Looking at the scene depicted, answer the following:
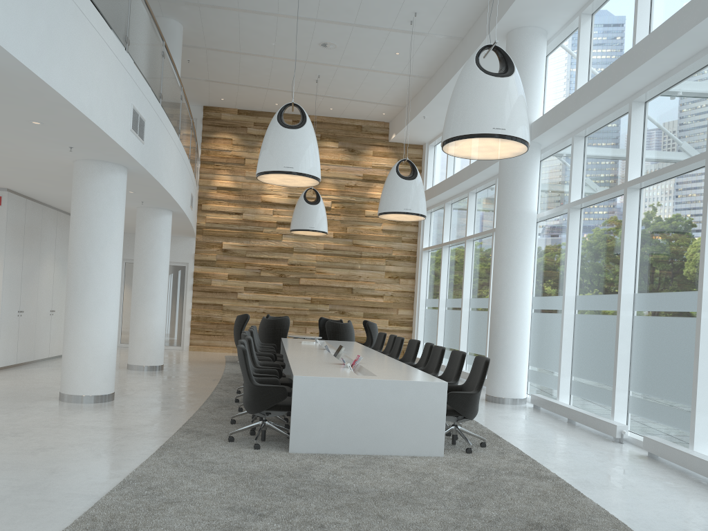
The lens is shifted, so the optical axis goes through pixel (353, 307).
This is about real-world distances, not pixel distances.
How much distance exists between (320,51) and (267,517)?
1101 cm

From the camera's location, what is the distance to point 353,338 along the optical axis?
13.1 m

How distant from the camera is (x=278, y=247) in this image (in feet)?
55.6

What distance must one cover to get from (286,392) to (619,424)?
13.5 ft

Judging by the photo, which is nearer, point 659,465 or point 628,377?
point 659,465

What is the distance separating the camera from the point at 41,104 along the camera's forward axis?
5.59m

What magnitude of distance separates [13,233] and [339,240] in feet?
28.0

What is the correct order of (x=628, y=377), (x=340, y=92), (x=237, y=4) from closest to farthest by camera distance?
(x=628, y=377), (x=237, y=4), (x=340, y=92)

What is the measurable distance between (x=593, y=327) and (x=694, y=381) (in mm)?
2563

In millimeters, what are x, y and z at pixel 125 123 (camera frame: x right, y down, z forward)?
(-2656, -2145, 7126)

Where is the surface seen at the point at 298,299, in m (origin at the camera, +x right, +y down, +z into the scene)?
(-1.54, -0.25, 17.01)

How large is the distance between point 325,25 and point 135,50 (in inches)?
199

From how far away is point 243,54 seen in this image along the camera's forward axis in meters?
13.1

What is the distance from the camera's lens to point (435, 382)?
19.5 ft

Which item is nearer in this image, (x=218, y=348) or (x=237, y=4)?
(x=237, y=4)

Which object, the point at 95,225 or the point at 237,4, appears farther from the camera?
the point at 237,4

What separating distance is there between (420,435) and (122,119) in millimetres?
4852

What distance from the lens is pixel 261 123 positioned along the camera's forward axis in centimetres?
1691

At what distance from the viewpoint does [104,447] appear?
18.4 ft

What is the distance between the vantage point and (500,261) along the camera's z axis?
397 inches

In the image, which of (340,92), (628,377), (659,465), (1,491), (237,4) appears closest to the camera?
(1,491)

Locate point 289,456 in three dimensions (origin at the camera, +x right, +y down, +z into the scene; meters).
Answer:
(-0.59, 1.37, 5.63)

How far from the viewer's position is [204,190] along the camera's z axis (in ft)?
55.0
